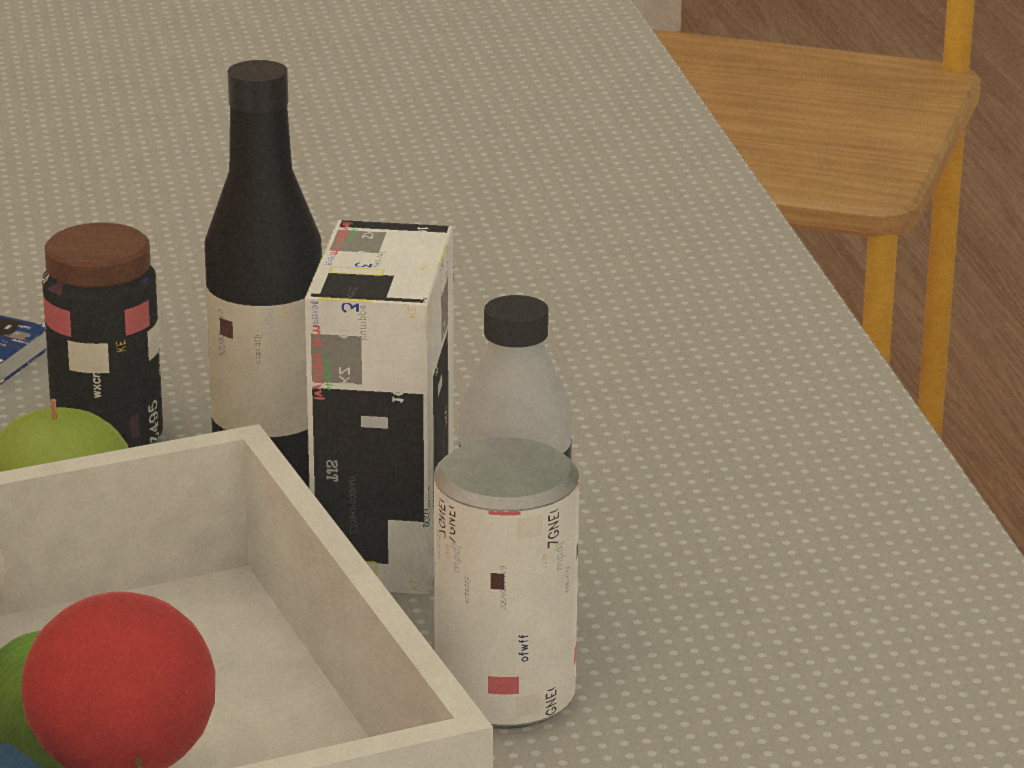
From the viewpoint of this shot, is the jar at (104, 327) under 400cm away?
Yes
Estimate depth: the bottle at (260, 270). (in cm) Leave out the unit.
159
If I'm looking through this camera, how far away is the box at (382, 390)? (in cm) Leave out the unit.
151
